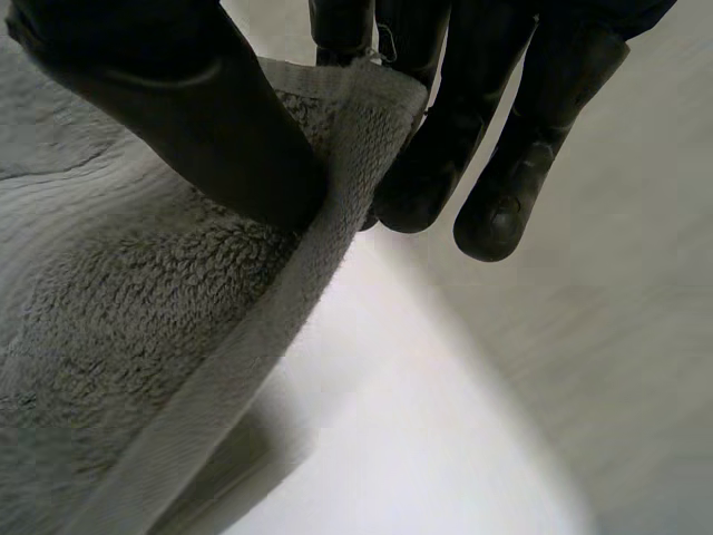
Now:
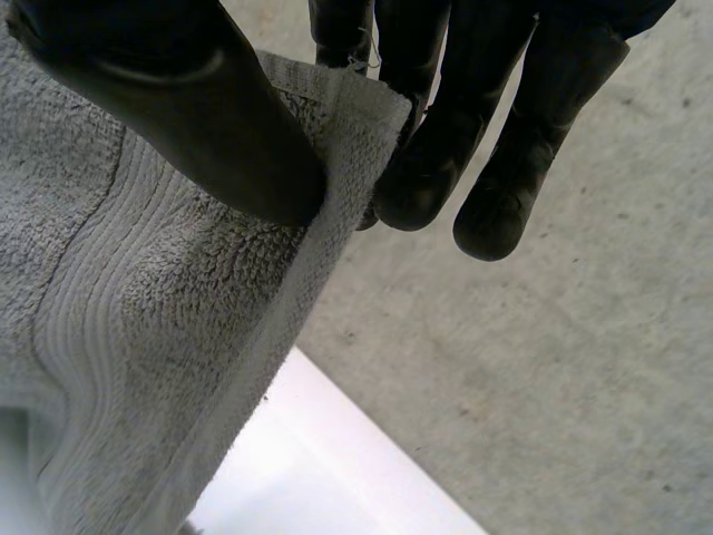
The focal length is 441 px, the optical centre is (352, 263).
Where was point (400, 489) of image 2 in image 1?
[445, 399]
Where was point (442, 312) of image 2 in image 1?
[538, 224]
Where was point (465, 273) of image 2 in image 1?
[579, 183]
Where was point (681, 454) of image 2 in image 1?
out of view
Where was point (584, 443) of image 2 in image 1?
[663, 401]
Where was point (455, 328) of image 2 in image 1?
[548, 245]
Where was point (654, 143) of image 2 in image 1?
out of view
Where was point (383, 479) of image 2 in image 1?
[431, 386]
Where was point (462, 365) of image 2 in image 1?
[545, 287]
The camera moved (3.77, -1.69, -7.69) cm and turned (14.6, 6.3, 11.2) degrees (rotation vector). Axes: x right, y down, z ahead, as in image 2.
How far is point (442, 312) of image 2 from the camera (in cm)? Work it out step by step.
Match in image 1: (538, 224)
Lens distortion: small
Corrected for the turn = (538, 224) rotated by (-14.6, -6.3, -11.2) degrees = (484, 306)
Parallax in x = 484 - 442 = 42 px
Pixels from centre = 484 - 352 = 132 px
Depth = (focal length * move right - pixels from centre * move ahead) / parallax = (441 * 3.77 - 132 * (-7.69)) / 42 = (1662.57 - (-1015.08)) / 42 = 2677.65 / 42 = 63.8 cm
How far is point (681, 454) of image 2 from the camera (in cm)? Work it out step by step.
Match in image 1: out of view, so can't triangulate
Estimated depth ≈ 52.9 cm
